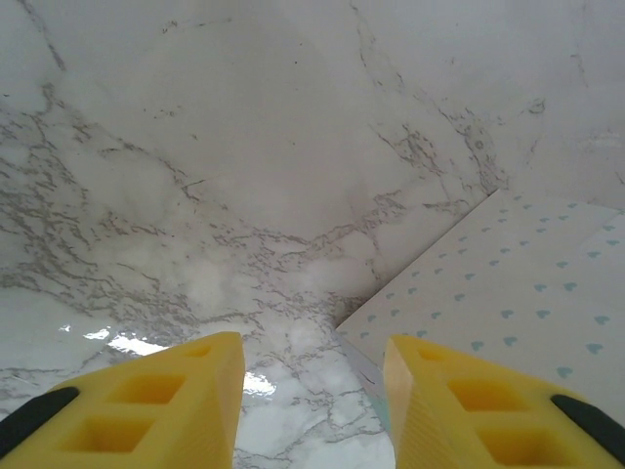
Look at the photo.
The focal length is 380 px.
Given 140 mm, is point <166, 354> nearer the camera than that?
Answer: Yes.
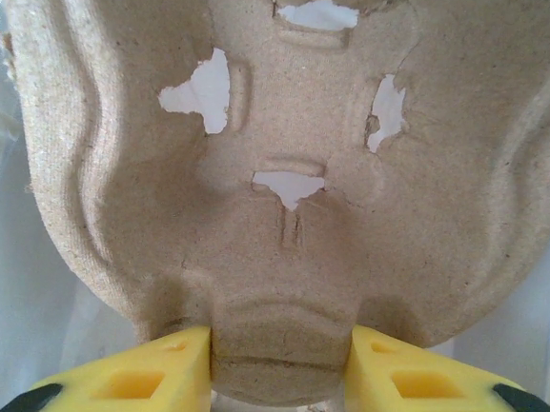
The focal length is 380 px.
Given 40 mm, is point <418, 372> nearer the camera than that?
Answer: No.
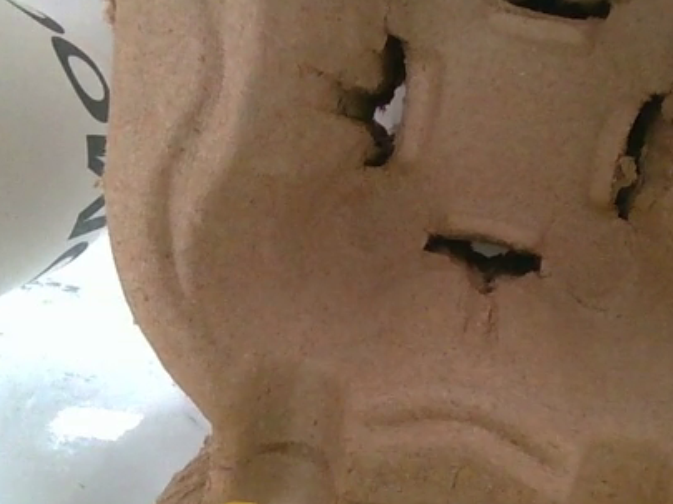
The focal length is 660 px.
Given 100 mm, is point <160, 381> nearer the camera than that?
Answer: No.
